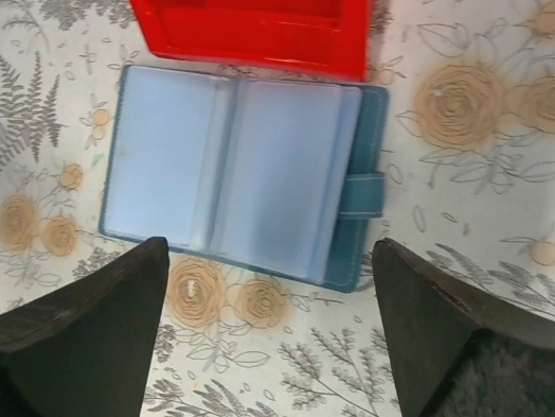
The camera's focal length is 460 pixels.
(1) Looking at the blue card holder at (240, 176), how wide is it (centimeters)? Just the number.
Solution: 9.8
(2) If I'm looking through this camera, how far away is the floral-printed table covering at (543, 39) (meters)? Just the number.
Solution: 0.207
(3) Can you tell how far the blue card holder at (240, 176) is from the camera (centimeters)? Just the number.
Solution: 24.1
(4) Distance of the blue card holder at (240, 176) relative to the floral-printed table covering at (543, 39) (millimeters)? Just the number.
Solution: 157
